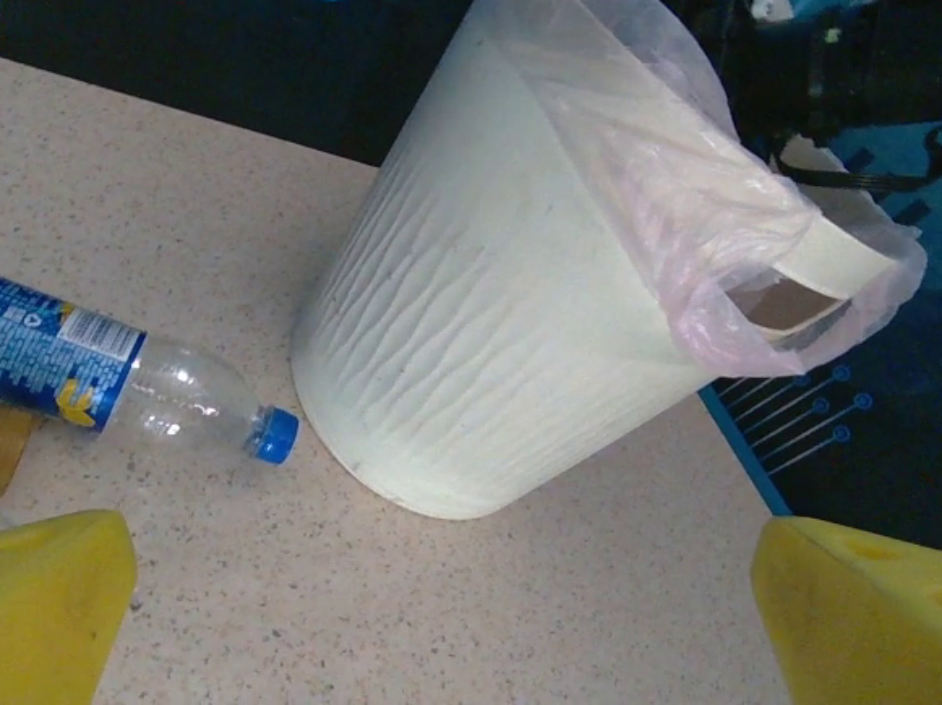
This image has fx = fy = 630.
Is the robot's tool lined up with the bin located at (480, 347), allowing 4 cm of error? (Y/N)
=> N.
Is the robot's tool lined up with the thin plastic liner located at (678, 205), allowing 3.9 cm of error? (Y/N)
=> N.
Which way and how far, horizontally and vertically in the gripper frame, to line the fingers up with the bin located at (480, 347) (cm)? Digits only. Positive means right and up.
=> 1.9, -8.3
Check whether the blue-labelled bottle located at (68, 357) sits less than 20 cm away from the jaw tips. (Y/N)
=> N.
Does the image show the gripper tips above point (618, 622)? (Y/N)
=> Y.
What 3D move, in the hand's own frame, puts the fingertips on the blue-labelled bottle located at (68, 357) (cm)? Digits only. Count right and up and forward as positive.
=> -17.9, -8.1, 18.7
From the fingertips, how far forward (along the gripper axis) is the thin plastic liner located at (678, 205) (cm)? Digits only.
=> 16.2
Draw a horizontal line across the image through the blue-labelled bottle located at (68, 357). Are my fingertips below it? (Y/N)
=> Y.
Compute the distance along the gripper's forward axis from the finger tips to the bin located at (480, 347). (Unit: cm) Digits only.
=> 20.3
